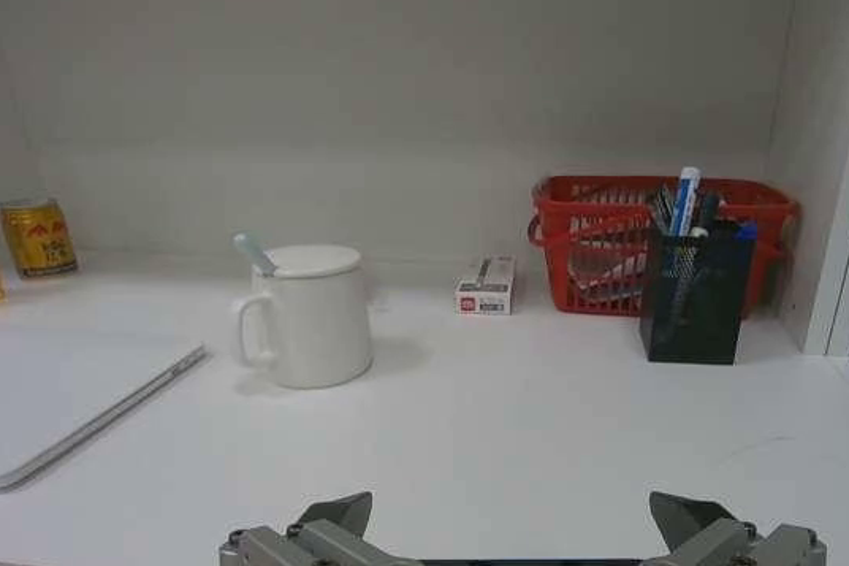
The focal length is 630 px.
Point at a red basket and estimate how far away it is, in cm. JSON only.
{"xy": [604, 241], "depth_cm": 59.5}
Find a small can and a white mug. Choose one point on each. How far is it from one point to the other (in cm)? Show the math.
Small can: at (37, 235), depth: about 74.1 cm
White mug: at (311, 314), depth: about 47.4 cm
Difference across the image: about 42.1 cm
Depth difference = 74.1 - 47.4 = 26.7 cm
Distance = sqrt(difference across the image^2 + depth difference^2) = sqrt(42.1^2 + 26.7^2) = 49.9 cm
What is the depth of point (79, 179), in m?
0.86
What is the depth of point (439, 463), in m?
0.40
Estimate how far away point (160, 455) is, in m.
0.41
